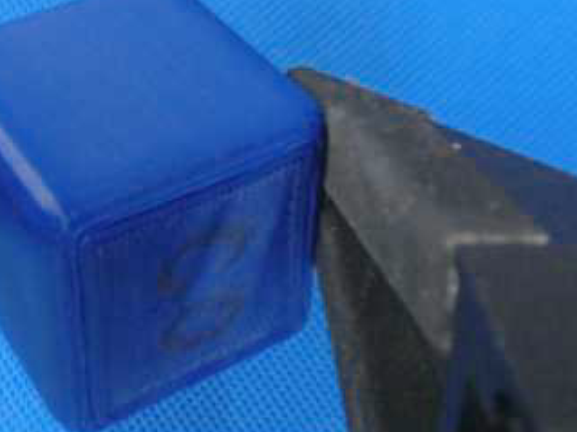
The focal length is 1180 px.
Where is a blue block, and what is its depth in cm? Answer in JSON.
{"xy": [131, 194], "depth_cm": 11.6}
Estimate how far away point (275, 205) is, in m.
0.13
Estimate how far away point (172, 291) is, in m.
0.13
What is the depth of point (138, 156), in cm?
12.0
